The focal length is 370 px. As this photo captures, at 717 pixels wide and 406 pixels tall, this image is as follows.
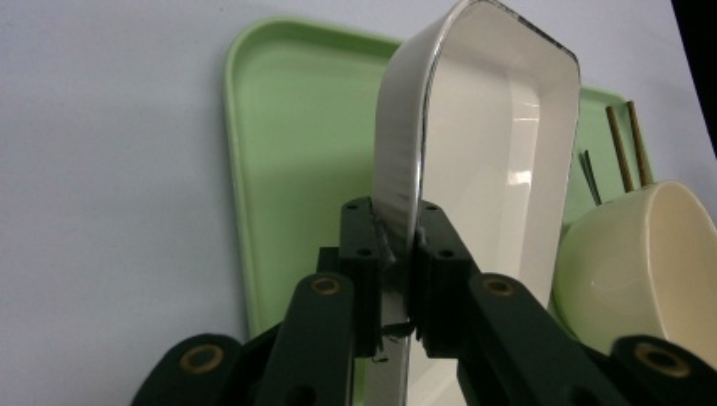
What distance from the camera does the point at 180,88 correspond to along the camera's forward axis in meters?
0.145

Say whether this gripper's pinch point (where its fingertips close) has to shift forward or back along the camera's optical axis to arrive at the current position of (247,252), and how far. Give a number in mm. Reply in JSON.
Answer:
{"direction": "forward", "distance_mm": 26}

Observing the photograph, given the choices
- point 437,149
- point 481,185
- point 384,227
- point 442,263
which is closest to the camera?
point 442,263

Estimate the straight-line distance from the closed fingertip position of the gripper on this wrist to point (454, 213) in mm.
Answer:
73

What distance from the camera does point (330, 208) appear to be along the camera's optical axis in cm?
16.7

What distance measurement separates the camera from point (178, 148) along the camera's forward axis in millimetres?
140

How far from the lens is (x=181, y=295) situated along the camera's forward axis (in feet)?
0.430

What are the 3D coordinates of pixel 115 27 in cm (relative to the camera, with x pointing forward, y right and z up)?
(13.7, -9.1, 6.6)

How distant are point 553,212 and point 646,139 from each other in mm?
266

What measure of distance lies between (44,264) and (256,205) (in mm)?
69

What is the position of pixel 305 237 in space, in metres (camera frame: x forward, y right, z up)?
(0.158, -0.023, -0.015)

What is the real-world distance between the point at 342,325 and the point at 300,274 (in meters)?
0.096

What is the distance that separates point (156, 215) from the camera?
0.132 metres

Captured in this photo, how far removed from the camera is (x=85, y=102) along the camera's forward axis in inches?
5.00

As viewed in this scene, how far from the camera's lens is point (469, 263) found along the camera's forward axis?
78 millimetres

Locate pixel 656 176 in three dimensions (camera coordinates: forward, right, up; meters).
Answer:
(0.374, 0.307, 0.027)

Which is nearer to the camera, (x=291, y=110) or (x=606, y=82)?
(x=291, y=110)

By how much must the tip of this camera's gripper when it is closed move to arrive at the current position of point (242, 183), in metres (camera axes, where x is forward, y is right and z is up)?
(0.028, -0.054, 0.015)

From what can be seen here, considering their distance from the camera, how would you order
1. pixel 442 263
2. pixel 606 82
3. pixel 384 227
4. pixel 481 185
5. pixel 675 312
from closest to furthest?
pixel 442 263
pixel 384 227
pixel 481 185
pixel 675 312
pixel 606 82

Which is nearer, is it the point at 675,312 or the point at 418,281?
the point at 418,281

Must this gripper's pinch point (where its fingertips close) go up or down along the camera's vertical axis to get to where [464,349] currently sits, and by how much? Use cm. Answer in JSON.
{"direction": "down", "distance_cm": 2.3}

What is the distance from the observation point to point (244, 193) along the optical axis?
0.143 metres

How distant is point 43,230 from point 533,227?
0.223m

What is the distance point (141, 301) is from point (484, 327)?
0.373ft

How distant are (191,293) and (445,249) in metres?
0.097

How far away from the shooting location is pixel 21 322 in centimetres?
10.7
